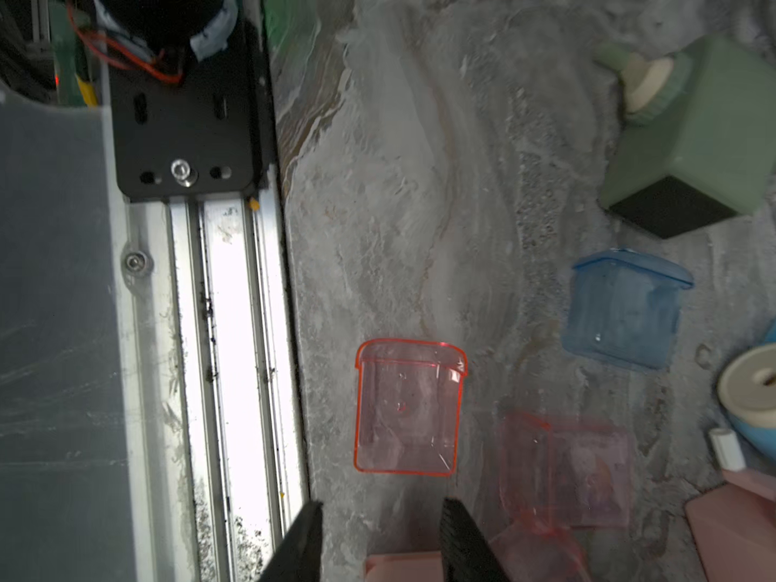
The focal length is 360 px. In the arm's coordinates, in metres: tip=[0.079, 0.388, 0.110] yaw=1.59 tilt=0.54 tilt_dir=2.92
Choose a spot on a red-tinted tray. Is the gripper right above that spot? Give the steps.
Red-tinted tray: pixel (409, 406)
Going straight down, the gripper lands at: (360, 427)
Error right in the picture ≈ 0.027 m
Error up in the picture ≈ 0.010 m
Picture right, in the arm's axes = (cos(yaw), sin(yaw)) = (cos(1.59), sin(1.59)) = (-0.019, 1.000)
Picture up, in the arm's axes = (-sin(yaw), cos(yaw)) = (-1.000, -0.019)
Move = error right × picture right + error up × picture up = 0.027 × (-0.019, 1.000) + 0.010 × (-1.000, -0.019) = (-0.011, 0.027) m
New position = tip + move = (0.079, 0.388) + (-0.011, 0.027) = (0.068, 0.415) m
Length of the move = √((-0.011)² + 0.027²) = 0.029 m
Lined up (within 0.02 m)? 0.029 ≥ 0.02, so no
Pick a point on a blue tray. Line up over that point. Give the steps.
Blue tray: pixel (625, 308)
Going straight down, the gripper lands at: (360, 427)
Error right in the picture ≈ 0.142 m
Error up in the picture ≈ 0.063 m
Picture right, in the arm's axes = (cos(yaw), sin(yaw)) = (cos(1.59), sin(1.59)) = (-0.019, 1.000)
Picture up, in the arm's axes = (-sin(yaw), cos(yaw)) = (-1.000, -0.019)
Move = error right × picture right + error up × picture up = 0.142 × (-0.019, 1.000) + 0.063 × (-1.000, -0.019) = (-0.066, 0.141) m
New position = tip + move = (0.079, 0.388) + (-0.066, 0.141) = (0.013, 0.529) m
Length of the move = √((-0.066)² + 0.141²) = 0.156 m
Already lined up (within 0.02 m)? 0.156 ≥ 0.02, so no
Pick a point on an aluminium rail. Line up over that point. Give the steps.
Aluminium rail: pixel (220, 336)
Going straight down, the gripper lands at: (360, 427)
Error right in the picture ≈ -0.075 m
Error up in the picture ≈ 0.046 m
Picture right, in the arm's axes = (cos(yaw), sin(yaw)) = (cos(1.59), sin(1.59)) = (-0.019, 1.000)
Picture up, in the arm's axes = (-sin(yaw), cos(yaw)) = (-1.000, -0.019)
Move = error right × picture right + error up × picture up = -0.075 × (-0.019, 1.000) + 0.046 × (-1.000, -0.019) = (-0.045, -0.076) m
New position = tip + move = (0.079, 0.388) + (-0.045, -0.076) = (0.034, 0.312) m
Length of the move = √((-0.045)² + (-0.076)²) = 0.088 m
Already lined up (within 0.02 m)? 0.088 ≥ 0.02, so no
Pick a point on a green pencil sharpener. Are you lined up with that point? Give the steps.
Green pencil sharpener: pixel (702, 124)
Going straight down, the gripper lands at: (360, 427)
Error right in the picture ≈ 0.159 m
Error up in the picture ≈ 0.143 m
Picture right, in the arm's axes = (cos(yaw), sin(yaw)) = (cos(1.59), sin(1.59)) = (-0.019, 1.000)
Picture up, in the arm's axes = (-sin(yaw), cos(yaw)) = (-1.000, -0.019)
Move = error right × picture right + error up × picture up = 0.159 × (-0.019, 1.000) + 0.143 × (-1.000, -0.019) = (-0.146, 0.156) m
New position = tip + move = (0.079, 0.388) + (-0.146, 0.156) = (-0.067, 0.544) m
Length of the move = √((-0.146)² + 0.156²) = 0.214 m
Lined up (within 0.02 m)? 0.214 ≥ 0.02, so no
